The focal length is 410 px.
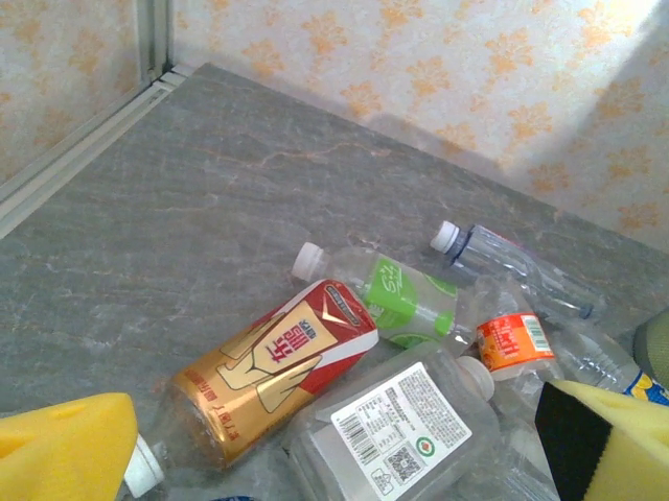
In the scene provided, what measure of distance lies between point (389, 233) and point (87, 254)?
29.5cm

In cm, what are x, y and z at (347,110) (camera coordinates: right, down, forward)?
(2.6, -19.9, 57.7)

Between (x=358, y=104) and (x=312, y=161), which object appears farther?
(x=358, y=104)

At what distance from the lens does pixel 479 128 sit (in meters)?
0.550

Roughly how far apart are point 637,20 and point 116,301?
0.576 metres

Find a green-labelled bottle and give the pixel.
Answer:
(402, 303)

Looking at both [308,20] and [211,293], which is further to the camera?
[308,20]

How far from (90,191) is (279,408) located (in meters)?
0.275

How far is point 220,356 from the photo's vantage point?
253mm

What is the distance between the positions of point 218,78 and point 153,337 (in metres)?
0.389

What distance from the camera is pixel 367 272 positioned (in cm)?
33.7

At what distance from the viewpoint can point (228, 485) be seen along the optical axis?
0.265 m

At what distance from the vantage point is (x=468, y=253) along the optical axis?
0.421 m

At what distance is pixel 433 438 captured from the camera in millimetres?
270

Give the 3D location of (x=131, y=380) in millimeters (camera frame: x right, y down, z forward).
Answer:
(-140, 91, 288)

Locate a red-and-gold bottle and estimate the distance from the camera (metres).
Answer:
(273, 365), 0.257 metres

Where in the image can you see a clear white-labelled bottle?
(402, 423)

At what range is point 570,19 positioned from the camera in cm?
44.2

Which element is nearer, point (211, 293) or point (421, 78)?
point (211, 293)

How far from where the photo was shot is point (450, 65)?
50.3 centimetres
